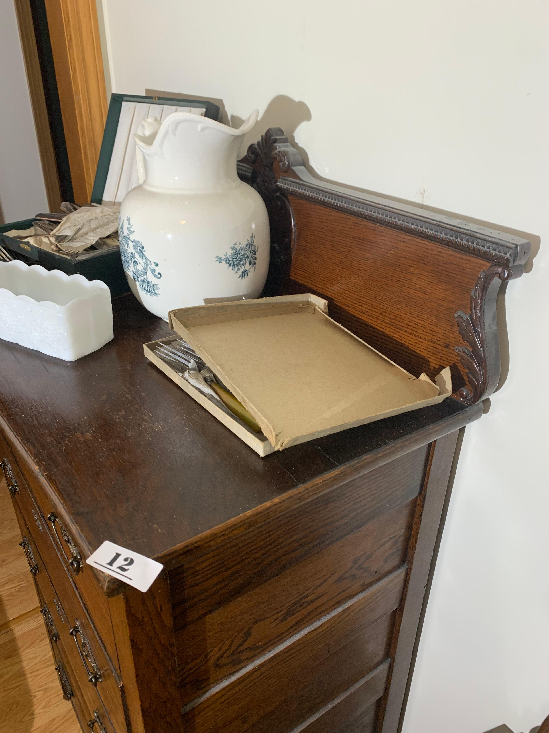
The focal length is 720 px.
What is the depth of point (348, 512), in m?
0.87
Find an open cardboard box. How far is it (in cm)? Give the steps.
Pixel: (296, 369)
Edge pixels: (145, 344), (441, 399)
Size in pixels = √((441 - 145)² + (399 - 344)²) = 301 px
Real size ≈ 36.4 cm
Distance from the camera = focal length · real size / size in pixels = 720 · 36.4 / 301 = 87.1 cm
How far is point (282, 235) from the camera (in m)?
1.11
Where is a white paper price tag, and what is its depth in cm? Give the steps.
Pixel: (125, 565)
Edge pixels: (93, 553), (156, 577)
Size in pixels = √((156 - 93)² + (577 - 553)²) = 67 px
Real size ≈ 6.2 cm
Distance from the camera = focal length · real size / size in pixels = 720 · 6.2 / 67 = 66.6 cm
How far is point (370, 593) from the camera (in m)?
0.99
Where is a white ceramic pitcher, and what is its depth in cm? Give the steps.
Pixel: (192, 217)
Edge pixels: (187, 113), (197, 303)
Size in pixels = √((197 - 187)² + (303 - 113)²) = 190 px
Real size ≈ 25.3 cm
Distance from the camera = focal length · real size / size in pixels = 720 · 25.3 / 190 = 95.9 cm
